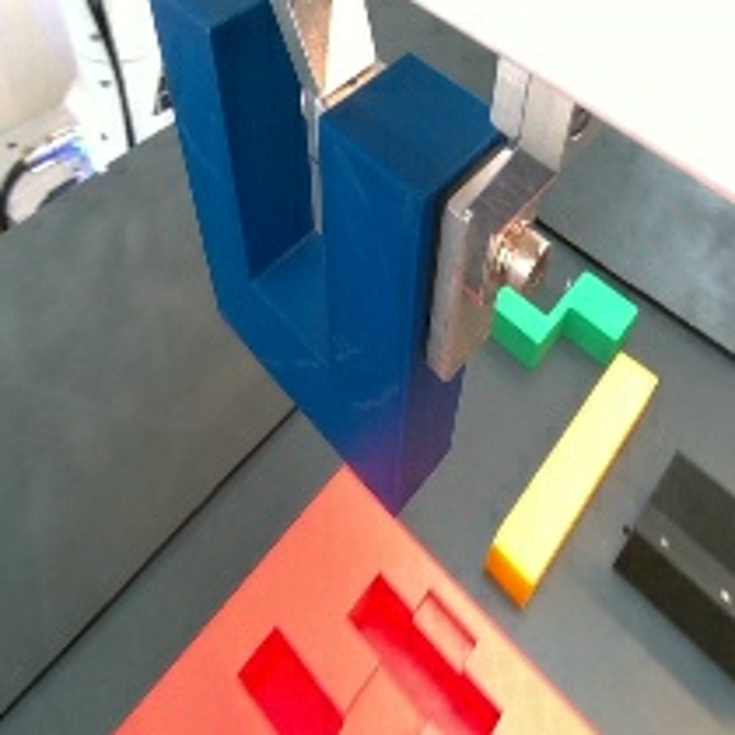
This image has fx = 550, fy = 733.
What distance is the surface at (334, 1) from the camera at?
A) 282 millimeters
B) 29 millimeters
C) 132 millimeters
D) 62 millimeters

C

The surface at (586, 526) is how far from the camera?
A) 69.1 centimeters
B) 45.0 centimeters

B

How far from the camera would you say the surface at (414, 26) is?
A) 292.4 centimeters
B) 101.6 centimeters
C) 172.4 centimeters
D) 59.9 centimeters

D

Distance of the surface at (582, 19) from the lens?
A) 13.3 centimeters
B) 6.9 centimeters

B

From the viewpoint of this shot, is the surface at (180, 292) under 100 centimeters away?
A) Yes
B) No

A

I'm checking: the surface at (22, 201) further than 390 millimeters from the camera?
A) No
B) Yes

B

